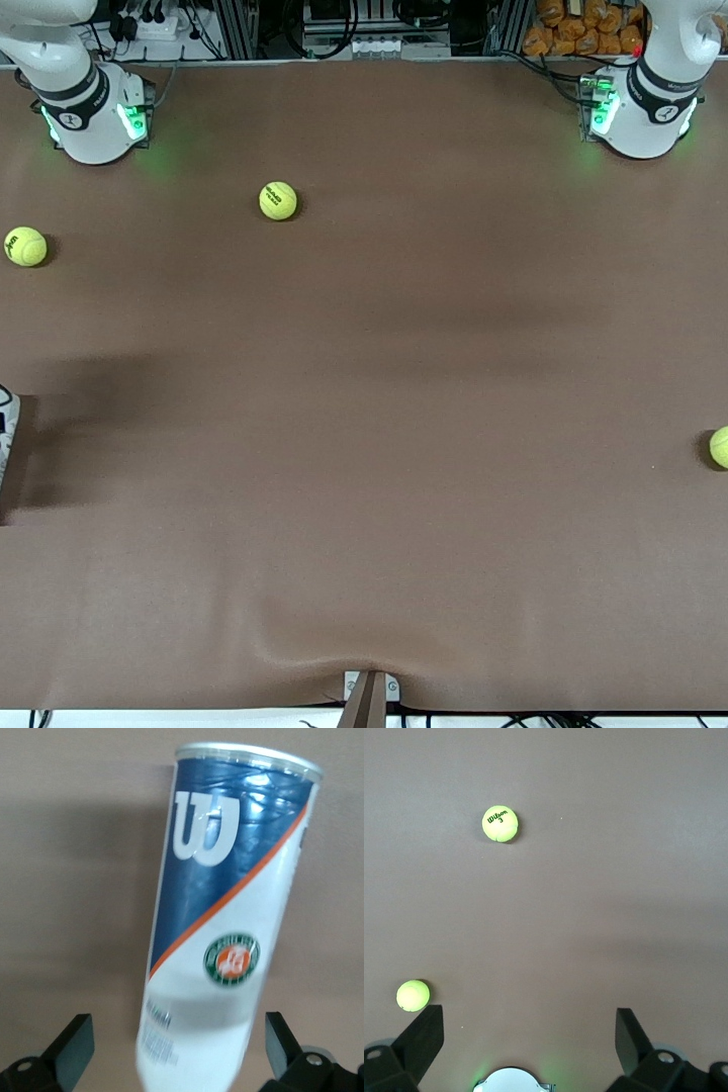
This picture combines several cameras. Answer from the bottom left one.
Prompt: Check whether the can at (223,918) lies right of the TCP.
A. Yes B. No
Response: A. Yes

